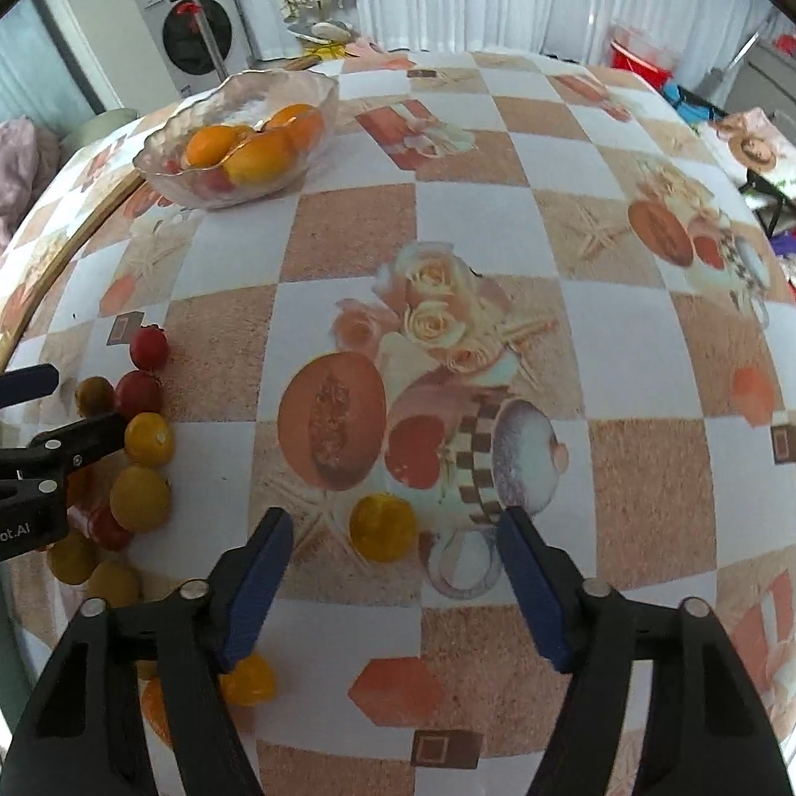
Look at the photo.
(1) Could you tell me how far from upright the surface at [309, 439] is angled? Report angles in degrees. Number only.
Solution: 90
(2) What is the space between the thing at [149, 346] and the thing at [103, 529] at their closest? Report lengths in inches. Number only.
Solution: 2.5
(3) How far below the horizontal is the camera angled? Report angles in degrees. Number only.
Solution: 70
